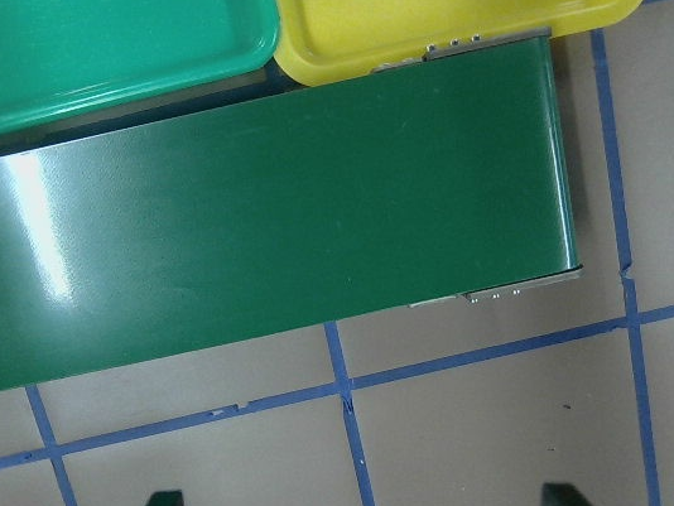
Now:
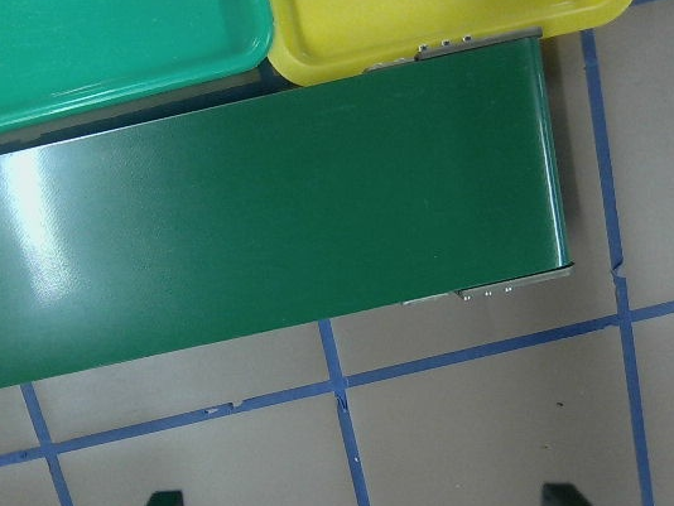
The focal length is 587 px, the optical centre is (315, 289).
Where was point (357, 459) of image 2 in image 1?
[363, 462]
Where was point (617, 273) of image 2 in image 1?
[626, 275]
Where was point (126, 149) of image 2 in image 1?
[129, 150]
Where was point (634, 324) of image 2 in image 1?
[642, 327]
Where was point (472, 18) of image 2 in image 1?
[480, 17]
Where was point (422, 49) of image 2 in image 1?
[430, 49]
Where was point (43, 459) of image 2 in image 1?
[48, 461]
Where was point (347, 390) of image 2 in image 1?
[353, 392]
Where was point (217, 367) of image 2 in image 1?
[222, 369]
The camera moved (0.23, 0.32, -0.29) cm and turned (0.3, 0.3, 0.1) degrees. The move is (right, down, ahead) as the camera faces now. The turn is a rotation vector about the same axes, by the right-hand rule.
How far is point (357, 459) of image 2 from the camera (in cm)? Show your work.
Match in image 1: (363, 462)
Lens distortion: small
Without the rotation = (363, 462) rotated by (-0.3, -0.3, -0.1) degrees = (360, 465)
Disparity in y = 465 - 459 = 6 px, too small to triangulate
Depth by eye ≈ 49.3 cm
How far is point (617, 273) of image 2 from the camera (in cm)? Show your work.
Match in image 1: (626, 275)
Lens distortion: small
Without the rotation = (626, 275) rotated by (-0.3, -0.3, -0.1) degrees = (622, 278)
Disparity in x = 622 - 617 = 5 px, too small to triangulate
Depth by eye ≈ 46.6 cm
